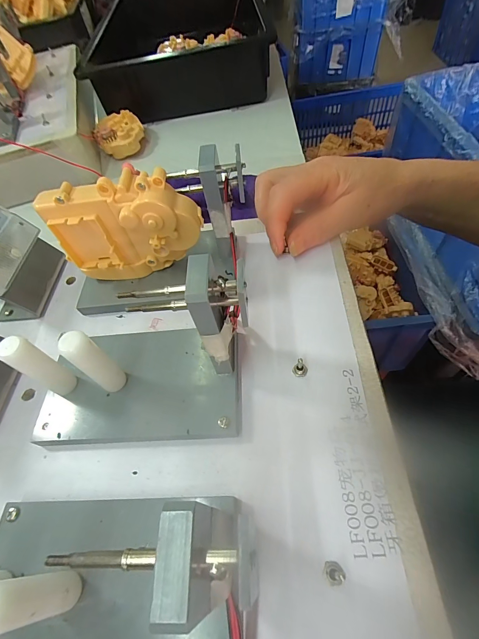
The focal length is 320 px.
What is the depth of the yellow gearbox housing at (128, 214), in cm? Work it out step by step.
Edge pixels: (35, 210), (201, 210)
True span ≈ 11.4 cm
Apparent span = 201 - 35 = 166 px
Depth = focal length · true span / apparent span = 320 · 11.4 / 166 = 22.0 cm
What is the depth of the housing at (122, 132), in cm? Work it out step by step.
Edge pixels: (99, 146), (142, 125)
True span ≈ 7.8 cm
Apparent span = √((142 - 99)² + (146 - 125)²) = 48 px
Depth = focal length · true span / apparent span = 320 · 7.8 / 48 = 52.0 cm
